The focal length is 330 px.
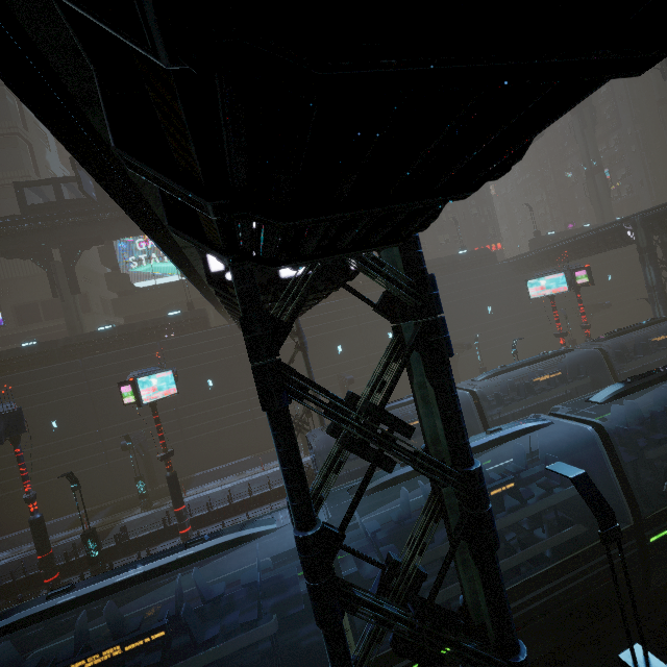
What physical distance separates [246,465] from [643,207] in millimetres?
75548

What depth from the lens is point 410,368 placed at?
5.94m

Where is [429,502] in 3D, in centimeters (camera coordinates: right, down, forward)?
(178, 312, 614)

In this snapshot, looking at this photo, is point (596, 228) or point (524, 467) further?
point (596, 228)

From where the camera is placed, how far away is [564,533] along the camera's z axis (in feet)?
28.6

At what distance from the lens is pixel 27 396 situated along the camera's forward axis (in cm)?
2638

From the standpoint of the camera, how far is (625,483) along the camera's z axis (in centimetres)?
925

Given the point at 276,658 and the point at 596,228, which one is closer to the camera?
the point at 276,658

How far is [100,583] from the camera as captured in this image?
7.06 metres

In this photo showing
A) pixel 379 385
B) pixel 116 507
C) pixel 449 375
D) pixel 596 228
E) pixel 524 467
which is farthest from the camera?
pixel 596 228

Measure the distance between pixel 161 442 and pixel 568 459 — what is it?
1811cm

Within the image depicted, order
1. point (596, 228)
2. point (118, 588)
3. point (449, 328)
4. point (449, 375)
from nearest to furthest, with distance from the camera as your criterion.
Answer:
1. point (449, 375)
2. point (118, 588)
3. point (596, 228)
4. point (449, 328)

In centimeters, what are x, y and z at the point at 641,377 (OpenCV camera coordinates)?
(1014, 146, 1098)

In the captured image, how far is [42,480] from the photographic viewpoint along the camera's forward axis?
86.6 feet

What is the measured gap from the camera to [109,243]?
39.1 meters

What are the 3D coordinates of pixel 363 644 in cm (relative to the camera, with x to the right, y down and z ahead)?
(51, 533, 571)

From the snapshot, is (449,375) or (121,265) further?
(121,265)

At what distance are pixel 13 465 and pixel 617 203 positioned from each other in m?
92.9

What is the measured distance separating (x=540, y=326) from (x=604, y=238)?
498 inches

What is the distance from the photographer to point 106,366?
2777 centimetres

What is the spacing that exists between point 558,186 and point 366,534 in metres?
83.5

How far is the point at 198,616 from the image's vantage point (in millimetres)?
8039

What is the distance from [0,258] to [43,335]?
32.9 feet
